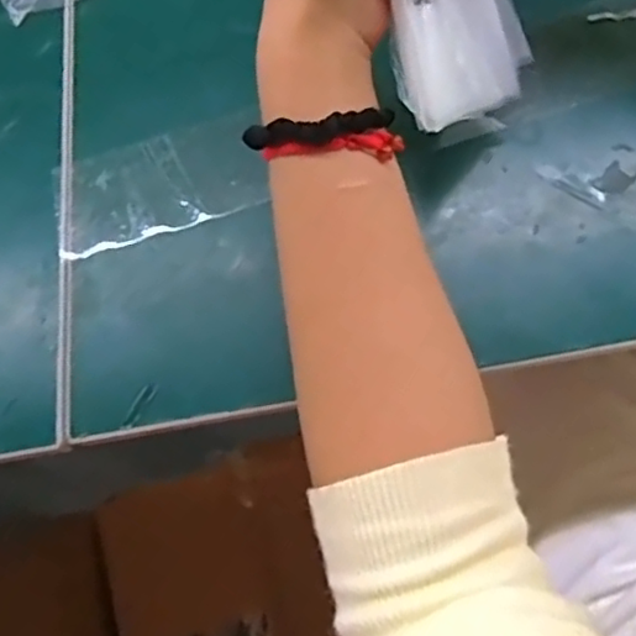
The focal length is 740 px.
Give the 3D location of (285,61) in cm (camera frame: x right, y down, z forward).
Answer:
(-1.2, -10.0, 27.7)

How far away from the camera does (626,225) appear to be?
344 millimetres

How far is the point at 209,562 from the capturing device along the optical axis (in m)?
0.944

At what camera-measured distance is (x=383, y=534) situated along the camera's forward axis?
0.283m

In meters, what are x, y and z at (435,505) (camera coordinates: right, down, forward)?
(0.043, 0.065, 0.282)

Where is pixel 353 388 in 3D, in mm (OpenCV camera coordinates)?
(15, 25, 299)

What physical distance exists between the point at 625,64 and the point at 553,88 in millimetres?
41

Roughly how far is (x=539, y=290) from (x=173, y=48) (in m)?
0.239

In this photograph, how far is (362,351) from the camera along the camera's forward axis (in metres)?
0.302

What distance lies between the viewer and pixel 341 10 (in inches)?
10.85

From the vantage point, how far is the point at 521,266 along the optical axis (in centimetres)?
34.9

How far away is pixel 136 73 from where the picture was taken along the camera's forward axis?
40.4 cm

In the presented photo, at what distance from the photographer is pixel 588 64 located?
0.364 meters

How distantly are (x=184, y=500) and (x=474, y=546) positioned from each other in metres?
0.706

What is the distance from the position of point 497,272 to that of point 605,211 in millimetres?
62

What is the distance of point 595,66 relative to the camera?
0.363 meters

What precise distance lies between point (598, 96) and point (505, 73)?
0.068m
